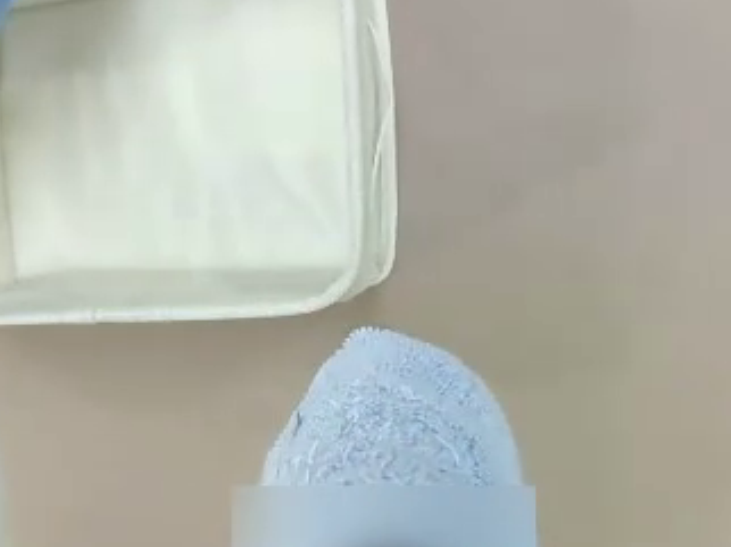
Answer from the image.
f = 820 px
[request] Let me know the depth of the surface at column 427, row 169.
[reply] Maybe 517 millimeters.
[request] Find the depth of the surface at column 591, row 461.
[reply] It's about 518 millimeters away.
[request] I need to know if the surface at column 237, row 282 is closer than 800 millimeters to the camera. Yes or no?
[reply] yes
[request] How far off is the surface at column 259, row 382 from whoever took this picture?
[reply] 542 millimeters or so.
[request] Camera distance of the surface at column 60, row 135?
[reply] The surface at column 60, row 135 sits about 539 millimeters away.
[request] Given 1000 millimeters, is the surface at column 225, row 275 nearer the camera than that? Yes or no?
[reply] yes
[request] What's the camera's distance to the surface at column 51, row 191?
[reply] It's 544 millimeters away.
